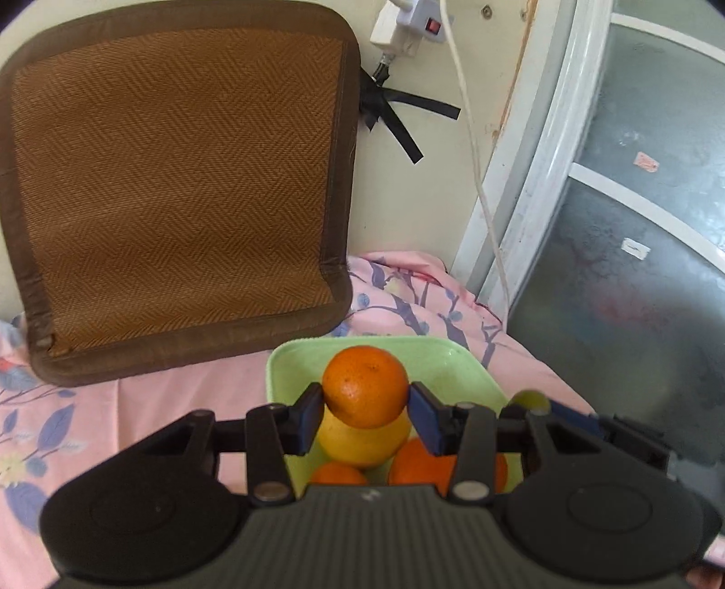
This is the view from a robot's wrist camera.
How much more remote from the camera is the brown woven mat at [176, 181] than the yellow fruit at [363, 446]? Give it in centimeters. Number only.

6.8

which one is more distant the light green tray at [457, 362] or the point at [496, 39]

point at [496, 39]

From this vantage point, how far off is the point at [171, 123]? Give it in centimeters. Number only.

22.3

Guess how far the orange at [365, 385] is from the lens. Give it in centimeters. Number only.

13.7

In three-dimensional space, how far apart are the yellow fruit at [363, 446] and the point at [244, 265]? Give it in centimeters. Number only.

24.7

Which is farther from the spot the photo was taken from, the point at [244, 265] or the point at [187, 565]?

point at [244, 265]

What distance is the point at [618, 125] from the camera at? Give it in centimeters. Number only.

31.7

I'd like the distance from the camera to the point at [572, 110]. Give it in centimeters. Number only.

35.9

